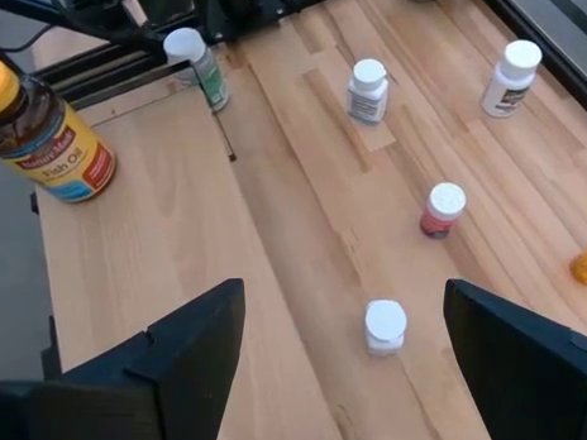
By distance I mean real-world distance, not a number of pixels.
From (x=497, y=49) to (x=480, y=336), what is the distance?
0.657m

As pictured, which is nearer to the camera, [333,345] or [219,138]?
[219,138]

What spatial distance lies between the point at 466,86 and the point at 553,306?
1.081 feet

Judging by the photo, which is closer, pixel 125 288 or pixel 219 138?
pixel 125 288

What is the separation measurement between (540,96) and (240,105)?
0.437 meters

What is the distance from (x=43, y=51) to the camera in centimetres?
74.3

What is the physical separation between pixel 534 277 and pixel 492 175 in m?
0.142

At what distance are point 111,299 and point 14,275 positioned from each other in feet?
4.693

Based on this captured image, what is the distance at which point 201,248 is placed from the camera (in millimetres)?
375

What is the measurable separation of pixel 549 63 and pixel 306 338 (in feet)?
1.715

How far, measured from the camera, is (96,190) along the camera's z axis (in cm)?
40.6

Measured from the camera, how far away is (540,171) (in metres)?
0.521

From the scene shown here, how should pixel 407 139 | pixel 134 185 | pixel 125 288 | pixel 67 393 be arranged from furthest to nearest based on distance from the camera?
pixel 407 139 > pixel 134 185 > pixel 125 288 > pixel 67 393

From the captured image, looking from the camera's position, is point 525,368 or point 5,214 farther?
point 5,214

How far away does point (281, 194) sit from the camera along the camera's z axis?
1.829ft

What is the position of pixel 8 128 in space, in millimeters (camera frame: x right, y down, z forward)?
(-219, -70, 323)

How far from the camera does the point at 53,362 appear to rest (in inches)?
17.76

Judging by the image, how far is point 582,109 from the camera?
549 mm

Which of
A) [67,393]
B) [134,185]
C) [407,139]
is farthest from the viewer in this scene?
[407,139]

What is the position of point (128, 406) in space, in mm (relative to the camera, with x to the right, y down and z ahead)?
(-21, 24, 52)

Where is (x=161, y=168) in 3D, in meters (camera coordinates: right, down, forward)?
(-0.133, -0.051, 0.419)

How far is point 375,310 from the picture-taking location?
39.5 cm

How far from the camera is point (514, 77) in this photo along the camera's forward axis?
0.496 metres
